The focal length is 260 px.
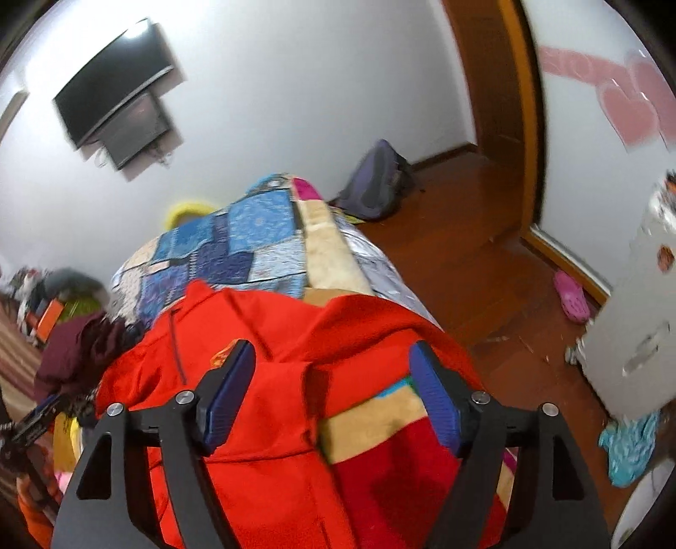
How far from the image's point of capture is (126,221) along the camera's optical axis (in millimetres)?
1188

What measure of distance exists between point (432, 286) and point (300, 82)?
125.9 centimetres

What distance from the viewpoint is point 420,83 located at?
1282 millimetres

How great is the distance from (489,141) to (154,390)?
2.194 m

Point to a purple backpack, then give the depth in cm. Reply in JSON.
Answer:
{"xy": [376, 182], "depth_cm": 130.0}

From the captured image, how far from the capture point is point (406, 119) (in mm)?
1424

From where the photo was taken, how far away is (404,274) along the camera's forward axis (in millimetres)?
1081

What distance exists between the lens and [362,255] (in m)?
0.650

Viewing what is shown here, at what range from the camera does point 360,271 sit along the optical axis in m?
0.559

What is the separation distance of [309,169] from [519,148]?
1.413 m

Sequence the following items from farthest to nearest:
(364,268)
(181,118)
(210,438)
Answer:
(181,118)
(364,268)
(210,438)

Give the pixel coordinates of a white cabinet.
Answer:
(634, 317)

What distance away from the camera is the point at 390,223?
53.32 inches

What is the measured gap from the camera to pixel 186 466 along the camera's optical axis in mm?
45

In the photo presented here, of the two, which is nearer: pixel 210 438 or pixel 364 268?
pixel 210 438

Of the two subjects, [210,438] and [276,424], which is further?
[276,424]

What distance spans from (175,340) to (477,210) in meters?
1.416

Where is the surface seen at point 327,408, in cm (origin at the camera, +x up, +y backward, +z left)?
(-12.8, -23.9, 0.2)

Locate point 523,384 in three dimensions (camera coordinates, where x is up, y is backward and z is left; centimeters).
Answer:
(-32.2, -59.2, -60.3)
